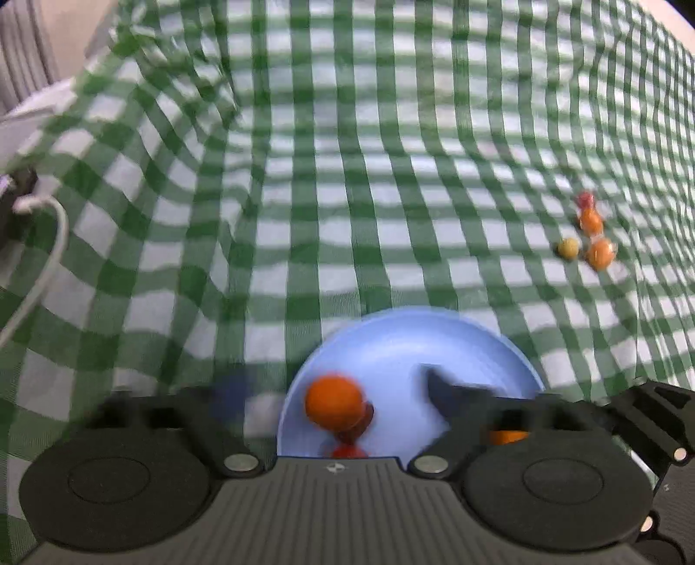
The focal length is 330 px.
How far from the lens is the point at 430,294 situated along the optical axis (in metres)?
0.279

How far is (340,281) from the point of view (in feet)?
0.931

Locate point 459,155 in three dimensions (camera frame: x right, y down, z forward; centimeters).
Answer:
(17.5, -19.2, 41.0)

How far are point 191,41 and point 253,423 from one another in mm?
495

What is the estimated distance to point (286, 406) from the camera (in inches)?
7.62

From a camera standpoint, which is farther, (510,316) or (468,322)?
(510,316)

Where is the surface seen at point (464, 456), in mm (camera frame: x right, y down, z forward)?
(28, 37, 61)

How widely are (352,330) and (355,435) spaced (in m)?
0.074

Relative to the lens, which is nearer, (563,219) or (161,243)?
(161,243)

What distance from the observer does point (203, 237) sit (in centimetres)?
24.3

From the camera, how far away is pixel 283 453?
0.586 feet

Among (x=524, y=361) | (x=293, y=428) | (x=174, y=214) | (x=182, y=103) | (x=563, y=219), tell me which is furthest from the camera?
(x=563, y=219)

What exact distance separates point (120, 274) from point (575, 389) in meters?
0.366

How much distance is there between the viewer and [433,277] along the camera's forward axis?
0.291m

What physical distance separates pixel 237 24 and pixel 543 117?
0.512 metres

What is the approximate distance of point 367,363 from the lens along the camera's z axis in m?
0.232

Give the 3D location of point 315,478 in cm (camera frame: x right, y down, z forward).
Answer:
(-0.4, 3.7, 5.6)

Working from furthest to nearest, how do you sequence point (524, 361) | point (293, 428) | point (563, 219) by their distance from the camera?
point (563, 219) → point (524, 361) → point (293, 428)

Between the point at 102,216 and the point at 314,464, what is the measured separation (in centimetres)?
22.7

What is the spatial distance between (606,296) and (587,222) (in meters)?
0.109

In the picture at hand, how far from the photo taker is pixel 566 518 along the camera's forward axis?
0.035m

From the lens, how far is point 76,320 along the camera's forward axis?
0.479 feet

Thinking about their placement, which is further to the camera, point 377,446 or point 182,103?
point 182,103
